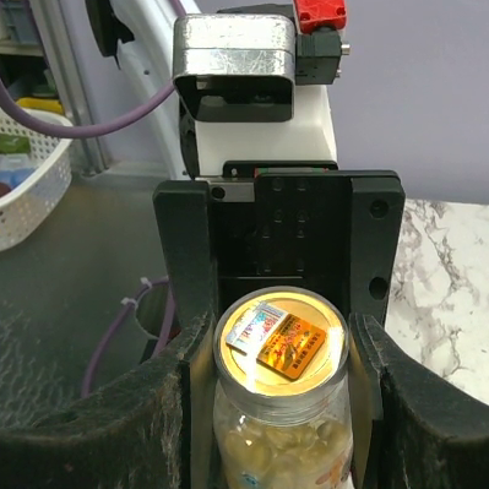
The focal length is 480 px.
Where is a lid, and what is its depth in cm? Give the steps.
Location: (282, 349)
Edge pixels: (281, 288), (281, 419)
Size in pixels = 419 - 288 = 131 px
Physical size ≈ 3.9 cm
Distance from the camera = focal length * physical size / size in pixels = 480 * 3.9 / 131 = 14.3 cm
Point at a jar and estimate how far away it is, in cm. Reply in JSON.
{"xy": [282, 419], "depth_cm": 13.4}
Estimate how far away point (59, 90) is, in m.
0.659
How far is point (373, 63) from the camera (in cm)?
63.5
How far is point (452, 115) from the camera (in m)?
0.680
